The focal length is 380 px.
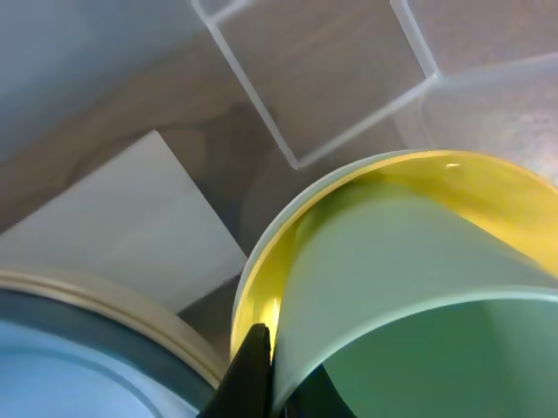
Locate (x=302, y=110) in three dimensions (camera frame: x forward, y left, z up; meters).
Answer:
(0.167, -0.011, 0.044)

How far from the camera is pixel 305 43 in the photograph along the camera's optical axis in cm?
16.2

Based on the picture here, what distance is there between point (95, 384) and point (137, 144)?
0.328ft

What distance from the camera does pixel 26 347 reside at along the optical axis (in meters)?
0.142

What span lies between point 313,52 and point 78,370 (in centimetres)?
16.3

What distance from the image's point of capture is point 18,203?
0.162m

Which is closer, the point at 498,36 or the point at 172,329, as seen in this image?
the point at 172,329

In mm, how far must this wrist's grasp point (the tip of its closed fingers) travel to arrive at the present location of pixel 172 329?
45

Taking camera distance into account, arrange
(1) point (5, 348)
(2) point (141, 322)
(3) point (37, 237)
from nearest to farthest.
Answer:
(2) point (141, 322) → (1) point (5, 348) → (3) point (37, 237)

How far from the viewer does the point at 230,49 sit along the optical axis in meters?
0.160

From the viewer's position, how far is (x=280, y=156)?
0.557ft

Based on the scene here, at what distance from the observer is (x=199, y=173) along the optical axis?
0.168m

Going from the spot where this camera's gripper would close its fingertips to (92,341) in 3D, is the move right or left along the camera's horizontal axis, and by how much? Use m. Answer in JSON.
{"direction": "left", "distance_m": 0.052}

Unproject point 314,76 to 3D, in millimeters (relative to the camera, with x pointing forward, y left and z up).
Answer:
(165, -16, 58)

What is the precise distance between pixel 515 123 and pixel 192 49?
153 mm

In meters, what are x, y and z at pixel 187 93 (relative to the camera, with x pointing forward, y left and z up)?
(0.161, 0.039, 0.049)

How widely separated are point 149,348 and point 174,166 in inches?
3.19

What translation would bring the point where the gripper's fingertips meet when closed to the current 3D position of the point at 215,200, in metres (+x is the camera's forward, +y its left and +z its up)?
(0.075, 0.028, 0.038)

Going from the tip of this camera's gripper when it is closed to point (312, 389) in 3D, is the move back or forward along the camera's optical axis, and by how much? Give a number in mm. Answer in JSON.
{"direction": "back", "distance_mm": 33}

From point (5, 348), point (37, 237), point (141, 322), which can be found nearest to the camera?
point (141, 322)

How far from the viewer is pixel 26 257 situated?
16.6cm

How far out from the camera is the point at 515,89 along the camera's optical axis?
175mm

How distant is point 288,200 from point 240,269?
0.040 meters

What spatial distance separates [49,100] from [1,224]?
58mm

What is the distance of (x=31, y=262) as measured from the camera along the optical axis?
16.7 cm

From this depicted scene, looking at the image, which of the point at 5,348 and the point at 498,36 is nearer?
the point at 5,348
